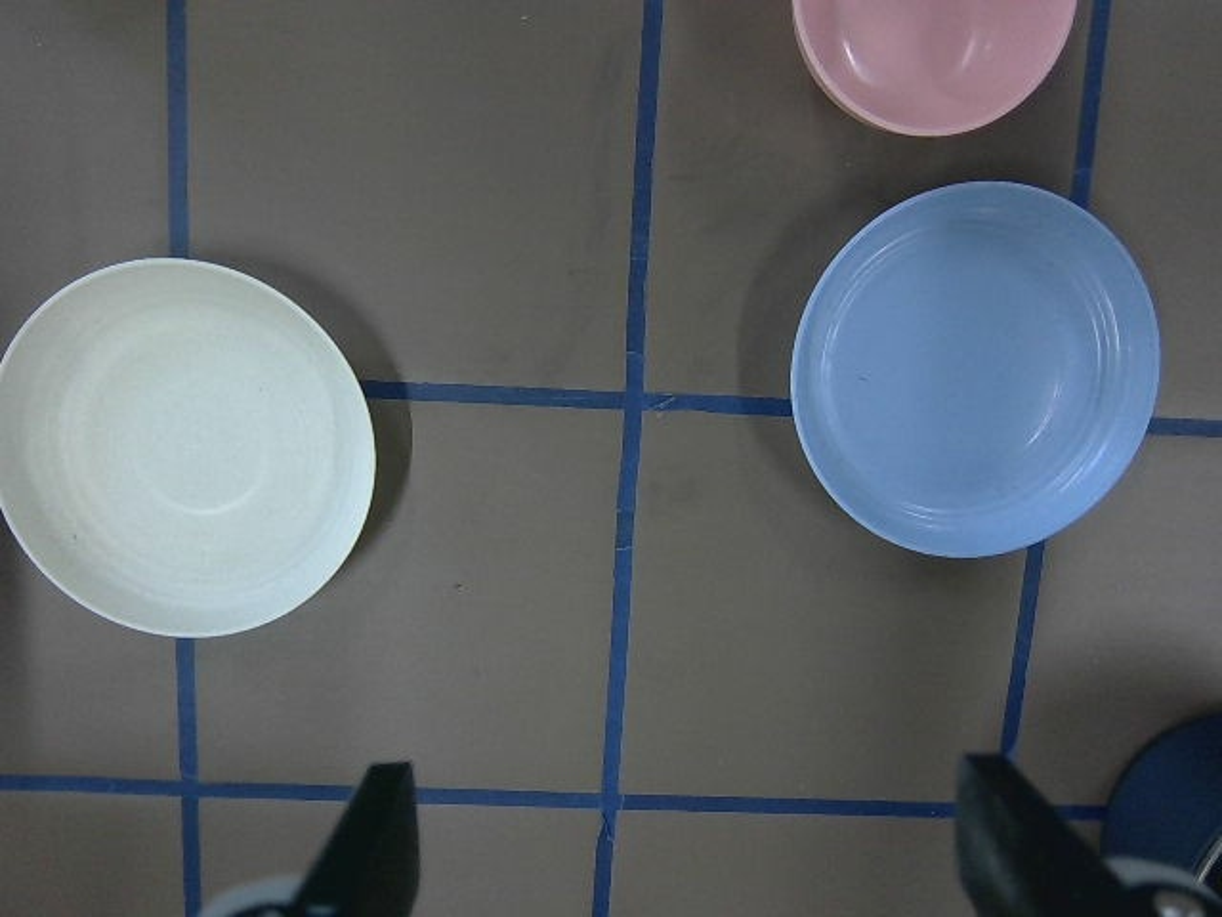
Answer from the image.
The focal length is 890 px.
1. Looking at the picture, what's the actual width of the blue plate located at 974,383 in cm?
My estimate is 19.8cm.
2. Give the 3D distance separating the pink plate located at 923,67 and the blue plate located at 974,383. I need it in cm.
Just about 16.9cm.
